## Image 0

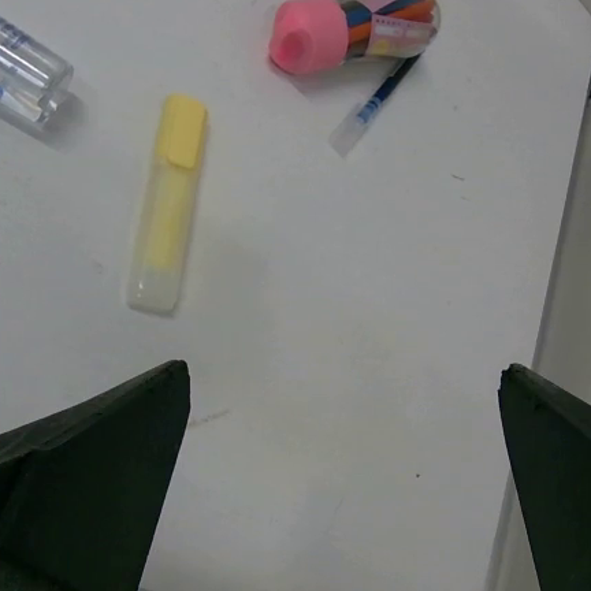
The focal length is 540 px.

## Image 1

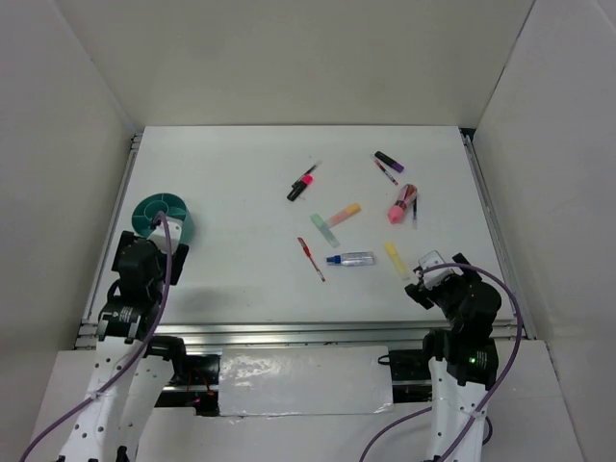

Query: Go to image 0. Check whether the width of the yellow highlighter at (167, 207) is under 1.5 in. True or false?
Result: True.
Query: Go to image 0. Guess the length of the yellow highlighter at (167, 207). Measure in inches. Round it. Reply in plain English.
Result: It's 5 in long.
